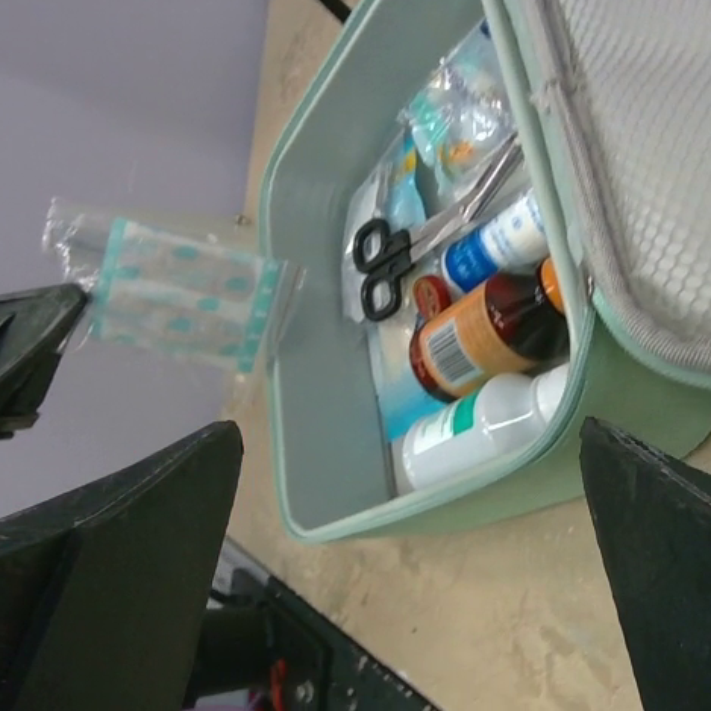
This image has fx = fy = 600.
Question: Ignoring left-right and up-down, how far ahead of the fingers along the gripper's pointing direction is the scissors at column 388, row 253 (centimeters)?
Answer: 18.0 cm

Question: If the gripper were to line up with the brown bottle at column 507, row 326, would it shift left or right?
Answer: right

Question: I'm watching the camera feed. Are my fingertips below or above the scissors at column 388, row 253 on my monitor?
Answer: below

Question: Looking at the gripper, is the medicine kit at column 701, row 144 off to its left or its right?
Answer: right

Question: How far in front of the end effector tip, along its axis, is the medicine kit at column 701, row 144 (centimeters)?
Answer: 4.9 cm

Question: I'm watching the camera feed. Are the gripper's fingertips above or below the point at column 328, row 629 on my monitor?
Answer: above

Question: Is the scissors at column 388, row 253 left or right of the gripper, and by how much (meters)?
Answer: left: 0.012 m

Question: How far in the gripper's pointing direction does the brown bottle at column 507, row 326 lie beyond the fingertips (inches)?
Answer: 3.4 in

